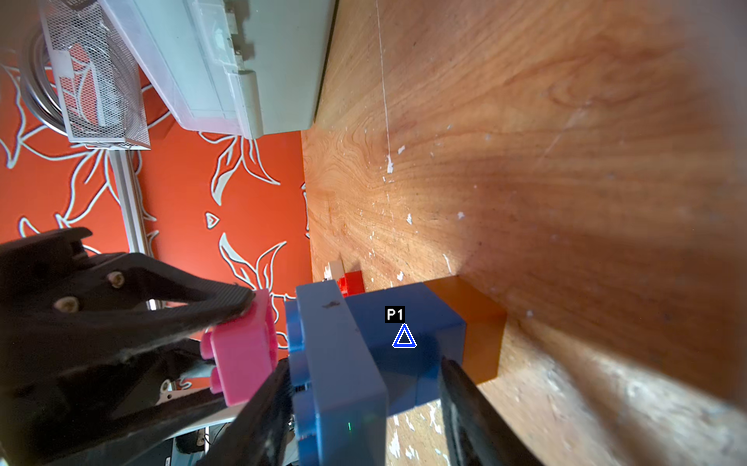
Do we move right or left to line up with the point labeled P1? right
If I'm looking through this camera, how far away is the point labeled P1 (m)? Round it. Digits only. 0.09
